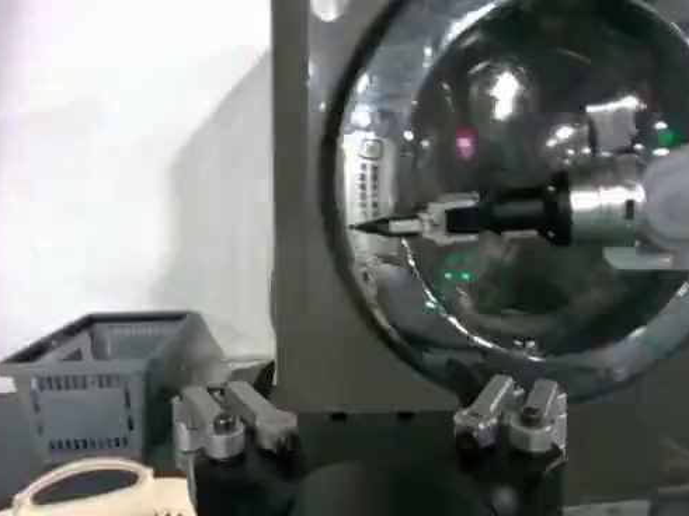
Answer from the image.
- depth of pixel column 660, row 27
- Depth: 52.0 cm.
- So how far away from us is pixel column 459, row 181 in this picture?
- Close to 56.8 cm.
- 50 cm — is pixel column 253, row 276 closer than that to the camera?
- No
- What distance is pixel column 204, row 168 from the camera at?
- About 107.8 cm.
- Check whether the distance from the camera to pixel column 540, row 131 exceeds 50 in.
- No
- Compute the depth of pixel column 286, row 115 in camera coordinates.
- Its depth is about 52.7 cm.
